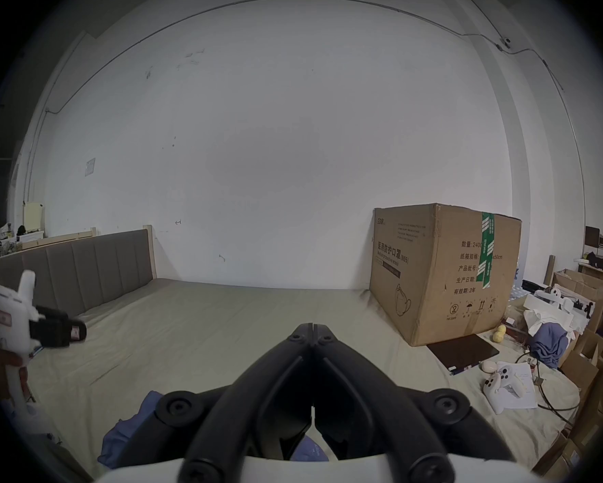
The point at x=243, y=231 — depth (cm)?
The point at x=243, y=231 has a depth from the camera of 113.5 centimeters.
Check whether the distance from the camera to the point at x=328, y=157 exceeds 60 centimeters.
Yes
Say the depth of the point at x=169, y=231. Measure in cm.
From where the picture was taken, the point at x=169, y=231 is about 115.0 centimeters away.
